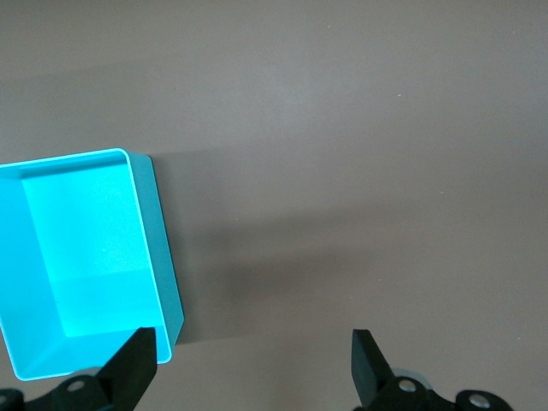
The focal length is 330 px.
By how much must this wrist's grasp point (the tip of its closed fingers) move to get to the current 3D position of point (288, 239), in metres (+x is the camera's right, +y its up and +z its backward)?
(0.031, 0.012, -0.389)

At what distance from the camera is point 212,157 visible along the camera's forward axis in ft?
1.725

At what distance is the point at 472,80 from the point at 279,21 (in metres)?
0.305

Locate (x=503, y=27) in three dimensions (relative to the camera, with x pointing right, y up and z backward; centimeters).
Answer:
(33.5, 26.7, -48.6)

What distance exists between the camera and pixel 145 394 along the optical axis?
2.011ft

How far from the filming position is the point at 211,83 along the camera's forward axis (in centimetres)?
50.3

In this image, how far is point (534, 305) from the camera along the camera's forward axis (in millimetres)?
577

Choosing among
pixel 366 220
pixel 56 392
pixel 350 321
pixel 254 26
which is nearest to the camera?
pixel 56 392

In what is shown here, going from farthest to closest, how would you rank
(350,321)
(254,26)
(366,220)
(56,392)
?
(350,321)
(366,220)
(254,26)
(56,392)

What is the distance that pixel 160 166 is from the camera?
0.529 m

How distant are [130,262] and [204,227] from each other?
0.139 m

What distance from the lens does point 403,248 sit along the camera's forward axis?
1.824 ft

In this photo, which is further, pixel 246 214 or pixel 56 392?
pixel 246 214

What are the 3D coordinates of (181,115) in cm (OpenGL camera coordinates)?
(-14.8, 14.6, -51.3)

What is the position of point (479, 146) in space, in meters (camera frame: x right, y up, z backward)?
(0.322, 0.099, -0.521)

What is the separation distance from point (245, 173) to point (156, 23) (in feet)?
0.839

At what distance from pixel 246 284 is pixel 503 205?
0.447 metres

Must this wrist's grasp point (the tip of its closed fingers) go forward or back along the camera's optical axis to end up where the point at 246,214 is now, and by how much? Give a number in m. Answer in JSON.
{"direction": "forward", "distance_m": 0.380}

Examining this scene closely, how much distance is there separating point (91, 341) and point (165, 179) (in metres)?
0.310

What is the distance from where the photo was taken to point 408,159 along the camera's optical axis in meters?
0.526

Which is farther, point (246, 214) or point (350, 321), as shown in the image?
point (350, 321)

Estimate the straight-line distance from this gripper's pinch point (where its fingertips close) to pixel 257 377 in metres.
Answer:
0.508

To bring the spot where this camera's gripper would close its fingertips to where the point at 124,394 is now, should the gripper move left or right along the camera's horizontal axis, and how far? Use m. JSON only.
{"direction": "left", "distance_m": 0.045}

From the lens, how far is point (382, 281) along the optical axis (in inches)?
22.37

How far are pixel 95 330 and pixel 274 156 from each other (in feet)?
1.435

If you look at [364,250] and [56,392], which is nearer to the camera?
[56,392]

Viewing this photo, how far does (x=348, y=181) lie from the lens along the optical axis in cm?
53.3
